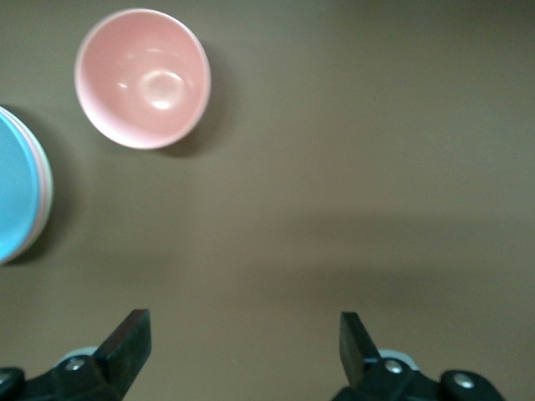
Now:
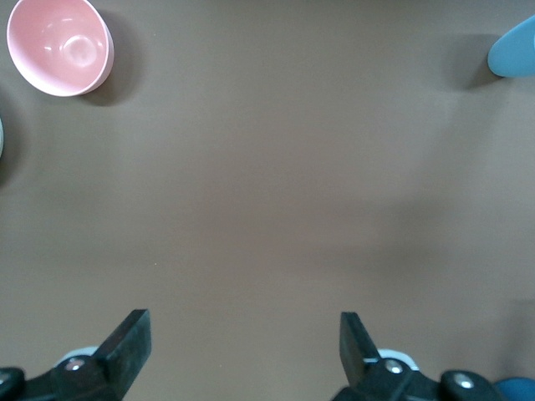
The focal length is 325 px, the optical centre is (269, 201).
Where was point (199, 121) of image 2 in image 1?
[310, 183]
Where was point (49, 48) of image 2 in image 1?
[124, 86]
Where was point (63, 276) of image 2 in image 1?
hidden
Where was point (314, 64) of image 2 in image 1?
[467, 115]
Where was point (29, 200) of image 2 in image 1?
[76, 275]
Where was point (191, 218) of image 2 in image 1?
[289, 307]
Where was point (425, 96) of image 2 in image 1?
out of view
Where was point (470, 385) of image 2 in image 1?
on the gripper
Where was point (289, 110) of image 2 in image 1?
[430, 173]
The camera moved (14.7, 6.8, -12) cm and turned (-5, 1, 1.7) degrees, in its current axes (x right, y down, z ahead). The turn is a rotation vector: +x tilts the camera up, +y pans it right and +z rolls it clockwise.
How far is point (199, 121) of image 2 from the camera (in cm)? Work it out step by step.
In image 1: (310, 183)
Lens distortion: small
Corrected for the turn = (310, 183) rotated by (5, -1, -1.7) degrees = (304, 153)
Disparity in x = 304 - 199 = 105 px
Pixels from centre = 304 - 269 = 35 px
Depth = (focal length * move right - pixels from centre * move ahead) / disparity = (325 * 14.7 - 35 * (-12)) / 105 = (4777.5 - (-420)) / 105 = 5197.5 / 105 = 49.5 cm
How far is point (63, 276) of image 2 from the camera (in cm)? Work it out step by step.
In image 1: hidden, so can't triangulate
Depth: about 55.3 cm
